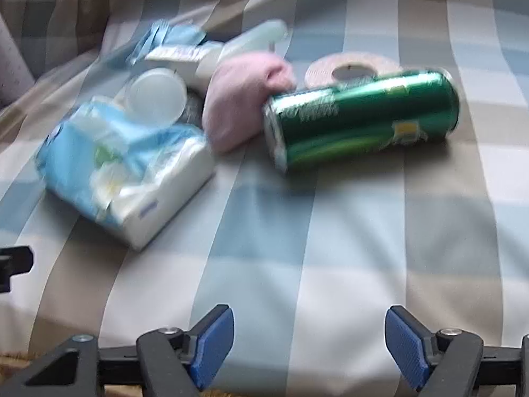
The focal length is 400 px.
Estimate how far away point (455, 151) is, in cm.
29.1
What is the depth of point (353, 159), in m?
0.29
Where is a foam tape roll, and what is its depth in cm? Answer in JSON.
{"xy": [335, 68], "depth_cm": 35.0}
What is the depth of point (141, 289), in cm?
23.6
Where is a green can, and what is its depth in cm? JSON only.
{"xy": [359, 116], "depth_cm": 26.1}
